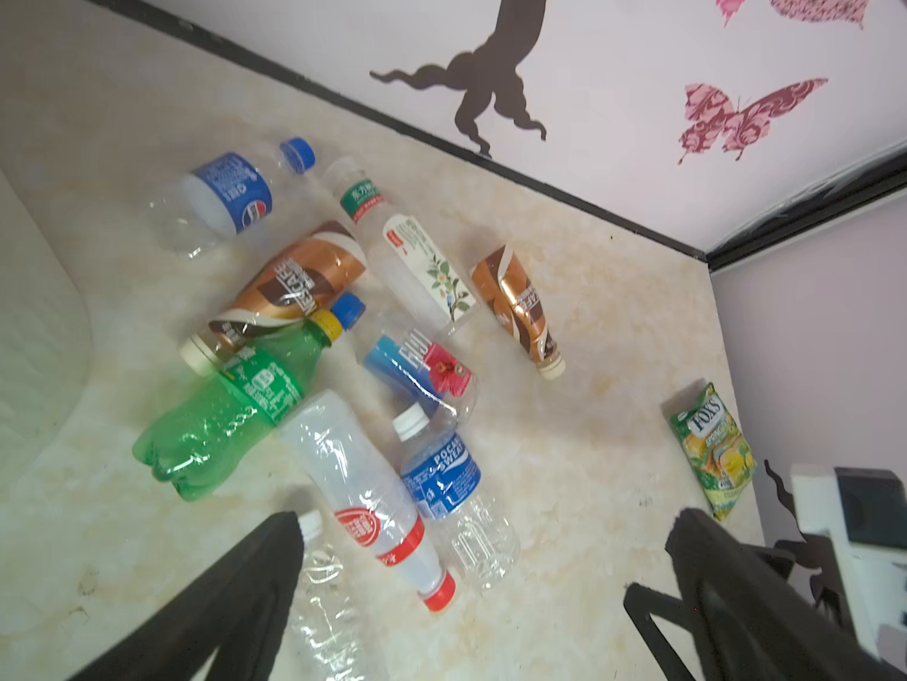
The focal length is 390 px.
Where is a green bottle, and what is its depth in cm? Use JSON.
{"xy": [199, 439], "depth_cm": 27.5}
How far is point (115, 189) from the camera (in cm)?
34.2
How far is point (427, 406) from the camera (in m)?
0.38
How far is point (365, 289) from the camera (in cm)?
42.5
